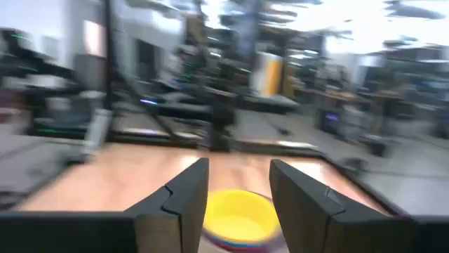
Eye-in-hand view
axial distance tip to the yellow bowl seen at (240, 217):
7.6 in
